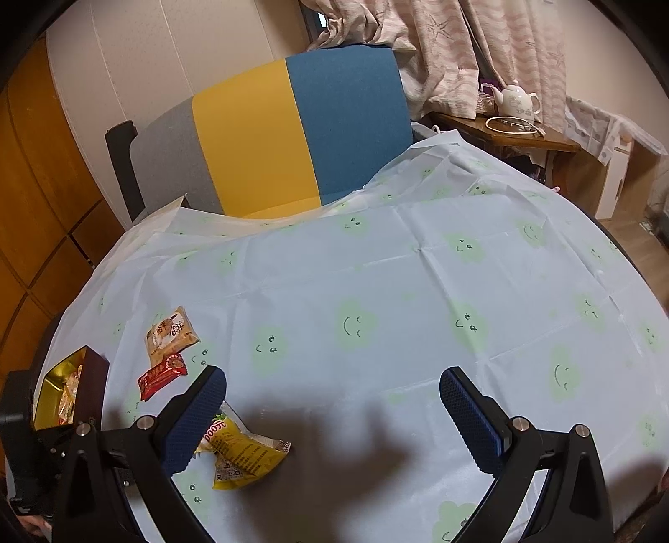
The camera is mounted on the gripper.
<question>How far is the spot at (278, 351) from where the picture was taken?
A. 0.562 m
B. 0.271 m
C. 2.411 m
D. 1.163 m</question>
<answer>B.</answer>
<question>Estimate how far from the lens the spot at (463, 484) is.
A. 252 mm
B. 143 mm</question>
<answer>B.</answer>
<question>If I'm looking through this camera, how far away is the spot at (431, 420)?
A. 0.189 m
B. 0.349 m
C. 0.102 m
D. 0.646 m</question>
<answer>A.</answer>
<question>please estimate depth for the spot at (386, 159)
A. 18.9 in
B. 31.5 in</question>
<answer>B.</answer>
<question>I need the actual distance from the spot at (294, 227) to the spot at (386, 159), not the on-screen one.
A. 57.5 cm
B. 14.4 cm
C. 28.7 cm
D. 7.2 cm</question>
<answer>A.</answer>
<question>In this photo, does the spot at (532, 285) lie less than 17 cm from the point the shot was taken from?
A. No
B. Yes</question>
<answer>A.</answer>
